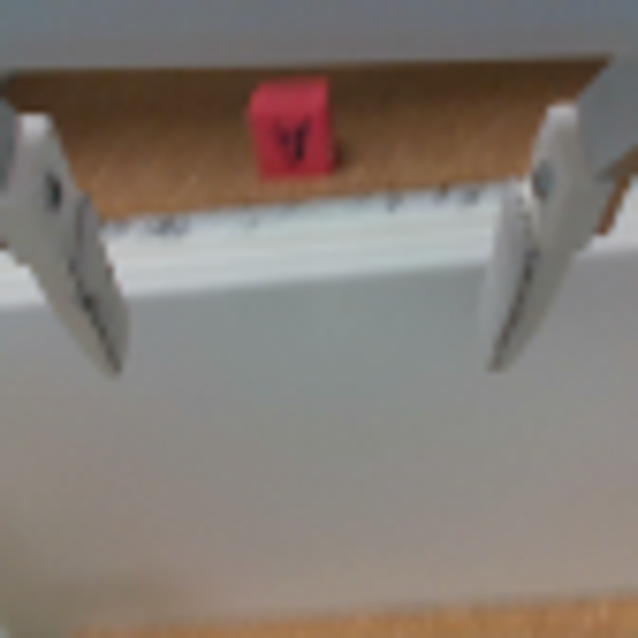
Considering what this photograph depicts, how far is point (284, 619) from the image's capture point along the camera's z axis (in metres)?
0.442

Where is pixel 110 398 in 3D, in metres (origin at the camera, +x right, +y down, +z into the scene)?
(-0.094, 0.034, 0.347)

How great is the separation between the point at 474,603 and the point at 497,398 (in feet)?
0.485

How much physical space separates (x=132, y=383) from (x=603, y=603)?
0.930 ft

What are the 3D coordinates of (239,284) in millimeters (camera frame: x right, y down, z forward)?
(-36, -14, 323)

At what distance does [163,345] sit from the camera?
331 millimetres

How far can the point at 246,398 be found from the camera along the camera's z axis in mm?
349

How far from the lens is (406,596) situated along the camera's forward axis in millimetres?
441

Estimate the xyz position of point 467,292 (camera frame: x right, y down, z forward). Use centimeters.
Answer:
(5.6, -1.1, 32.1)

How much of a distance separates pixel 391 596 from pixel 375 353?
0.173 m

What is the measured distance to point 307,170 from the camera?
446 millimetres

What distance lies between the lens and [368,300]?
32.3cm

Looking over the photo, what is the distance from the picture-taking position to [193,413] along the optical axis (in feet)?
1.160

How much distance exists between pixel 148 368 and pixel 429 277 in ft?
0.405

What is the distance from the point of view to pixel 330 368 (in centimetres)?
34.0

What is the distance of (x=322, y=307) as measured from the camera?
12.77 inches

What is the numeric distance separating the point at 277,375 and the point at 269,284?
0.141 ft
